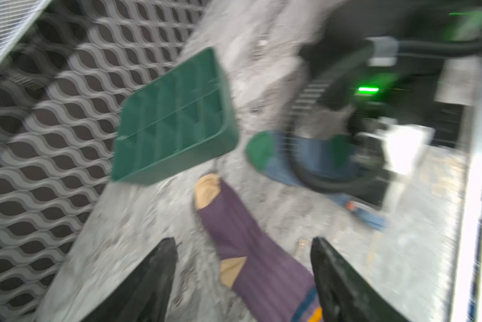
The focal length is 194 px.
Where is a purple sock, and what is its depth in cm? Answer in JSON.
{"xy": [250, 231], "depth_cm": 32.5}
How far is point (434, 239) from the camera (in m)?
0.24
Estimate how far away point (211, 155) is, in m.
0.41
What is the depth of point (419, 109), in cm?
18.4
